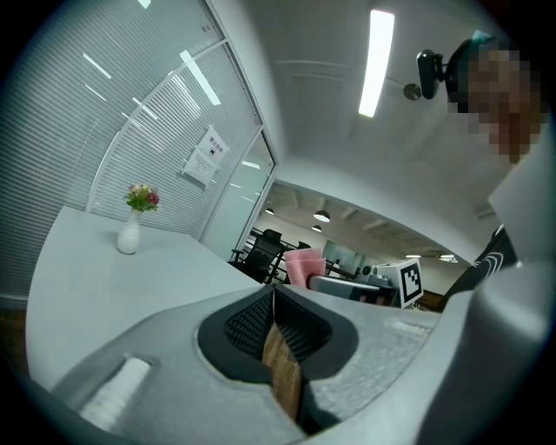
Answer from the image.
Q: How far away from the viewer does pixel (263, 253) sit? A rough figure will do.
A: about 86 in
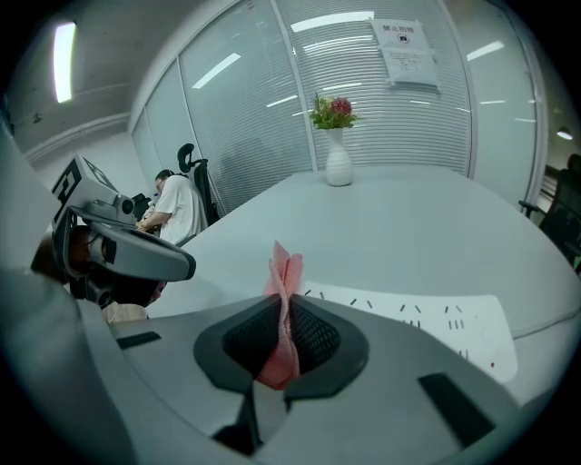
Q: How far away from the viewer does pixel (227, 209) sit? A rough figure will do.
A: about 61 in
